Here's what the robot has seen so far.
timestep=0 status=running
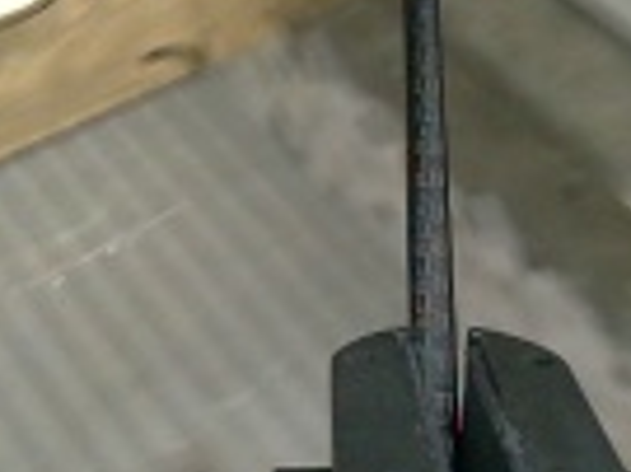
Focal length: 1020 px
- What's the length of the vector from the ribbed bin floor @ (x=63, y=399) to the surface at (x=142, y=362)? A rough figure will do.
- 2 centimeters.
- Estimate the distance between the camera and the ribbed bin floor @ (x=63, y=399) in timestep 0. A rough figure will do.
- 23 centimeters.
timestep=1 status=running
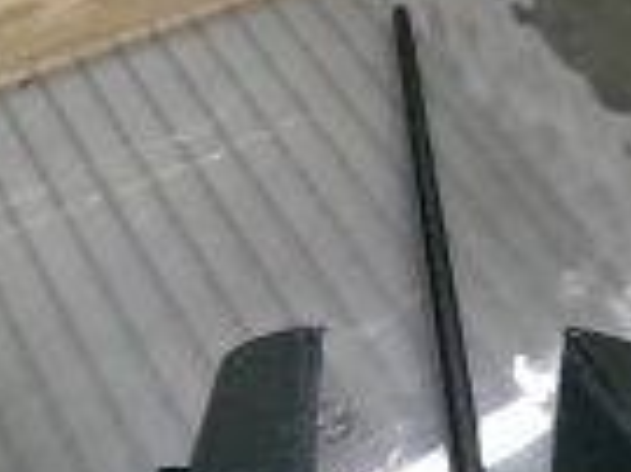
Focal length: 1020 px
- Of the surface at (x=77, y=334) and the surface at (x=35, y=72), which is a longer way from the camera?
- The surface at (x=35, y=72).
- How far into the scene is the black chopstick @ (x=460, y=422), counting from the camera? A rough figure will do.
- 20 centimeters.
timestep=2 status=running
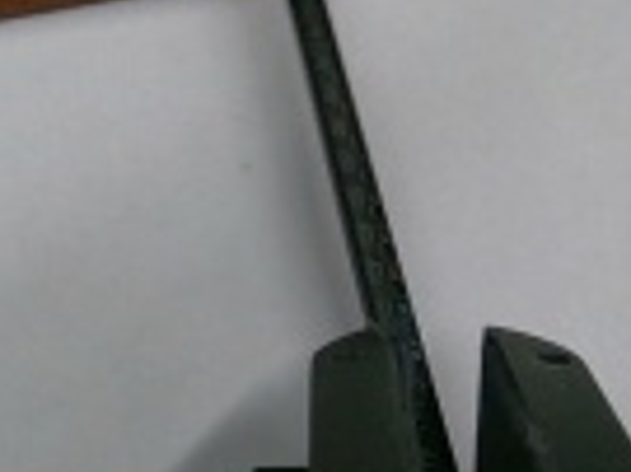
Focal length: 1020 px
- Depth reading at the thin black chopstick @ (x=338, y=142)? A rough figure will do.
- 13 centimeters.
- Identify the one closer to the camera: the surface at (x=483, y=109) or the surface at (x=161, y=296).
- The surface at (x=161, y=296).
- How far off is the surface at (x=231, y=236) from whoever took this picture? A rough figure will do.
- 13 centimeters.
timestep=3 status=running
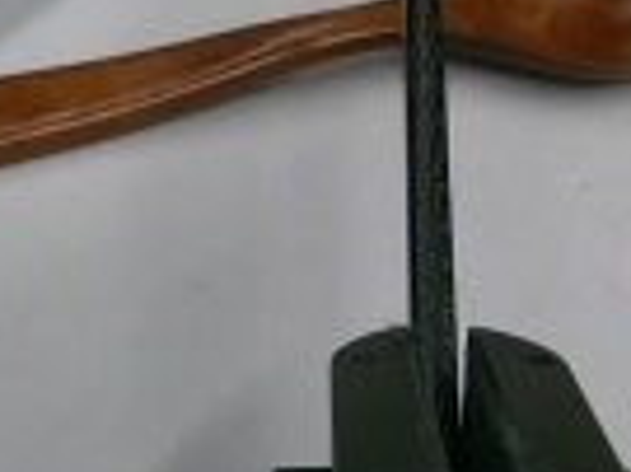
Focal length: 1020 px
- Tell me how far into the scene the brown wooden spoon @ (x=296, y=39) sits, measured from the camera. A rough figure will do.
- 18 centimeters.
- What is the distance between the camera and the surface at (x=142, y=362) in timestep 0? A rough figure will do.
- 24 centimeters.
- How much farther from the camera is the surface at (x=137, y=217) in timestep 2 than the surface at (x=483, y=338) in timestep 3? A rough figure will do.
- 3 centimeters.
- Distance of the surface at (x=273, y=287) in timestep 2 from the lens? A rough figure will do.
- 13 centimeters.
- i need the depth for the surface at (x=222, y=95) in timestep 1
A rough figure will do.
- 25 centimeters.
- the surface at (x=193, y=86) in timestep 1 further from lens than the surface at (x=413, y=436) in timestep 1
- Yes.
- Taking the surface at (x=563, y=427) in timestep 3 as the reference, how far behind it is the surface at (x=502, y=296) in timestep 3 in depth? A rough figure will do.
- 9 centimeters.
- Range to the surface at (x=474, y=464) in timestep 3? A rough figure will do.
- 9 centimeters.
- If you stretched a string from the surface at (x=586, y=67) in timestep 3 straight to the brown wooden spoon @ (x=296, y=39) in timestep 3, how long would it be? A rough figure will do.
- 5 centimeters.
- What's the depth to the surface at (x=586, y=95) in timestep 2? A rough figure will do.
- 15 centimeters.
